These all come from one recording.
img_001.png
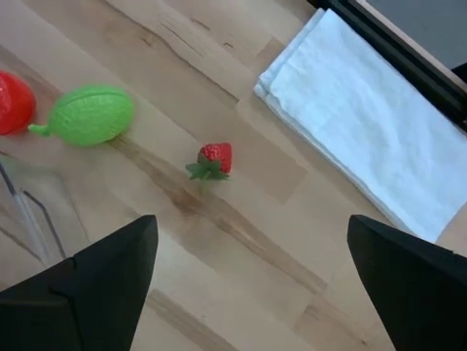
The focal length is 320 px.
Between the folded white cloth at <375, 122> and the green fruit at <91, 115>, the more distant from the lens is the folded white cloth.
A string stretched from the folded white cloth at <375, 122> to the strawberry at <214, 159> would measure 0.168 meters.
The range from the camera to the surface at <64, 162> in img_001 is 0.293 meters.
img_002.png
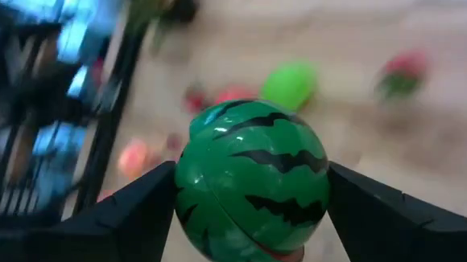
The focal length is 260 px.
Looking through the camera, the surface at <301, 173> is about 0.084 meters away.
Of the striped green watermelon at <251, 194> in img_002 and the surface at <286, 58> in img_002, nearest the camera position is the striped green watermelon at <251, 194> in img_002.
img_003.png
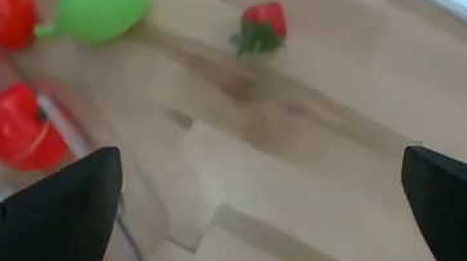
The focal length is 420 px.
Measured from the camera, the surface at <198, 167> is 0.312 meters away.
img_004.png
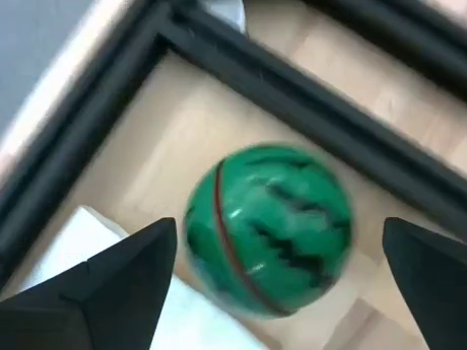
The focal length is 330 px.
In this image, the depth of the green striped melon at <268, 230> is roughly 0.103 meters.
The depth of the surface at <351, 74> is 0.153 meters.
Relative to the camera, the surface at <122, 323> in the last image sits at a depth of 0.071 meters.
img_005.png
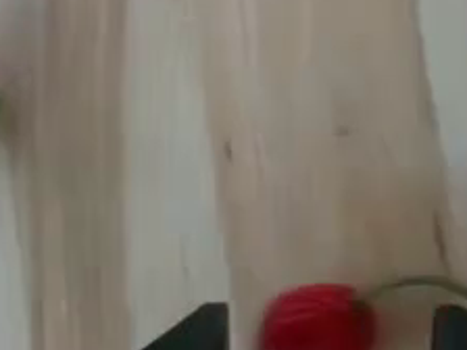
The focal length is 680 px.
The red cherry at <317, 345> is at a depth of 0.111 meters.
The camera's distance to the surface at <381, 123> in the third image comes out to 0.304 meters.
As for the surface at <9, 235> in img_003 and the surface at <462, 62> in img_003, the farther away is the surface at <462, 62> in img_003.
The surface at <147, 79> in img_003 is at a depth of 0.313 meters.
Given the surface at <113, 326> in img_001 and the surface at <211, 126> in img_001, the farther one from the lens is the surface at <211, 126> in img_001.
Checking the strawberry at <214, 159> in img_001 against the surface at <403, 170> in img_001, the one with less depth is the strawberry at <214, 159> in img_001.
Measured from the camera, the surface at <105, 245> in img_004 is 0.153 meters away.
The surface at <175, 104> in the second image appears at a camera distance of 0.472 meters.
